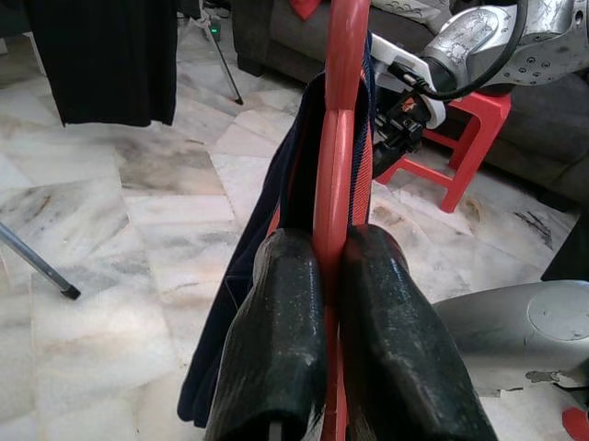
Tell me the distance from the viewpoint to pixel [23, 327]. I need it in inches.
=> Its depth is about 32.4 in.
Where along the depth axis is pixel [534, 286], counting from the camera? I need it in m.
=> Approximately 0.318 m.
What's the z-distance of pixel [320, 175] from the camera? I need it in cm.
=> It's about 8.9 cm away.
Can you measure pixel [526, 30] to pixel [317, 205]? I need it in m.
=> The distance is about 0.311 m.
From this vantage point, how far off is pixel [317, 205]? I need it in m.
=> Depth: 0.090 m.
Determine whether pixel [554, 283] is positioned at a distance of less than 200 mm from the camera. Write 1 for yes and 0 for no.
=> 0
